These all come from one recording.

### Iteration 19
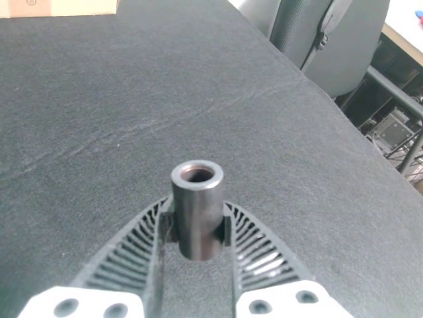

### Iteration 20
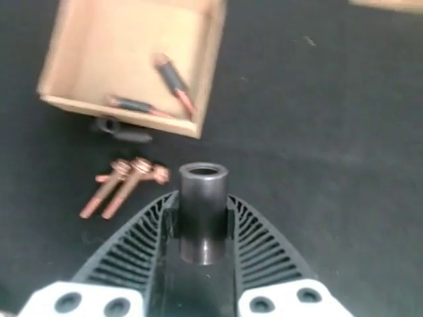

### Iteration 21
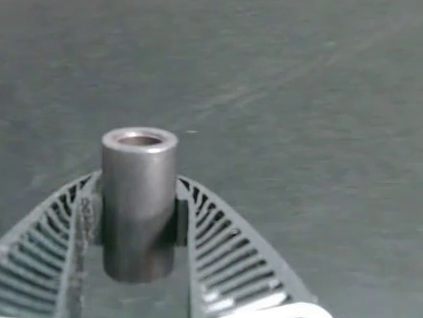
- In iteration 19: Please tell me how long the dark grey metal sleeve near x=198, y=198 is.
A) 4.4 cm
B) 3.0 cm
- A) 4.4 cm
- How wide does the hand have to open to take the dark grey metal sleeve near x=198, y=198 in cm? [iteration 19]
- 2.0 cm
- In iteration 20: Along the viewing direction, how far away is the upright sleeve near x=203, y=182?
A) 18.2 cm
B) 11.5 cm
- B) 11.5 cm
